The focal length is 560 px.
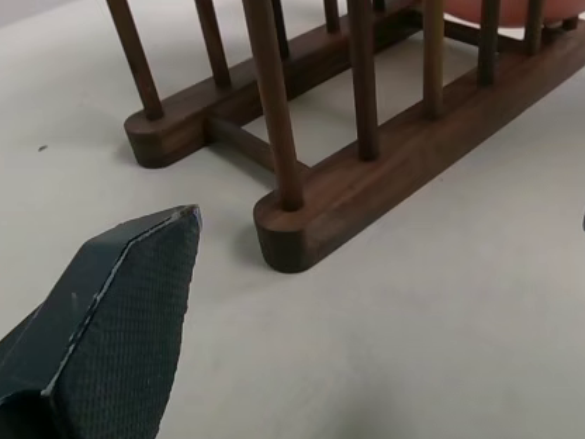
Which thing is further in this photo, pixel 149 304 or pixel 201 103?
pixel 201 103

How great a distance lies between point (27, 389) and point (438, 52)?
0.188 metres

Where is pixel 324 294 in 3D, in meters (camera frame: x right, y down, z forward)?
(0.011, 0.024, 0.185)

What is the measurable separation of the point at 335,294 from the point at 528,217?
0.257 feet

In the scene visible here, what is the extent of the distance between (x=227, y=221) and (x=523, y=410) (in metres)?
0.126

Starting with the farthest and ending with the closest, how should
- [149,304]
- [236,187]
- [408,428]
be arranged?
[236,187] > [408,428] > [149,304]

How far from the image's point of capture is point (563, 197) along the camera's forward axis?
0.205 meters

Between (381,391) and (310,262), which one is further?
(310,262)

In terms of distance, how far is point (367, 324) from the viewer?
0.173 metres

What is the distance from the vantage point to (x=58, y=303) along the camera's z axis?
0.230 feet

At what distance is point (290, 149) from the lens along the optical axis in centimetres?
18.4

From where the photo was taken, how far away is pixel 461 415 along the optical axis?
0.145 m

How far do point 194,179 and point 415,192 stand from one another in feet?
0.313

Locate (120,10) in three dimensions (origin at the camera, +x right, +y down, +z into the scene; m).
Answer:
(-0.070, -0.086, 0.229)

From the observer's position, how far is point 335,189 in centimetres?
20.1

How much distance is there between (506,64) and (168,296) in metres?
0.219

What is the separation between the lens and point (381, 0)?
0.315 m

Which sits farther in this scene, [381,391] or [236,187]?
[236,187]

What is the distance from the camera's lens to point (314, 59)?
292mm

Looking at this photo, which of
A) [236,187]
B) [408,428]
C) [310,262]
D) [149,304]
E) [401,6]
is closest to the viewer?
[149,304]

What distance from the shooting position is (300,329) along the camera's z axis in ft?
0.575

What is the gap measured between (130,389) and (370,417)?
0.090 m

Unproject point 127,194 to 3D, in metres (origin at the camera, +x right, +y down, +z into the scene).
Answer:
(-0.070, -0.011, 0.244)
